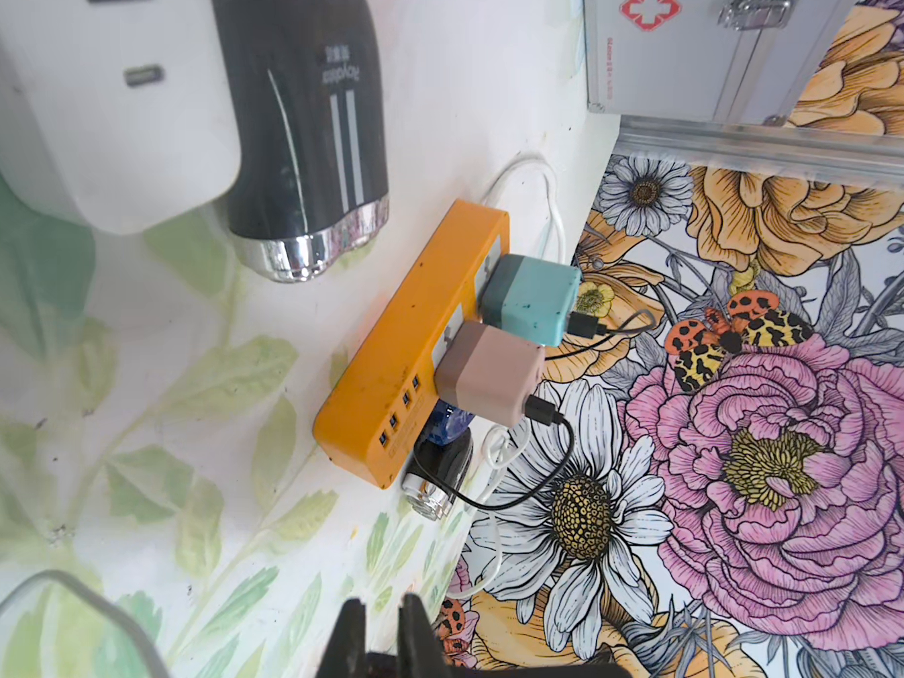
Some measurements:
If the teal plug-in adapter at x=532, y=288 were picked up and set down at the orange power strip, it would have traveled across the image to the left.
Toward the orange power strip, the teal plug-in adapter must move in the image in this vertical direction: down.
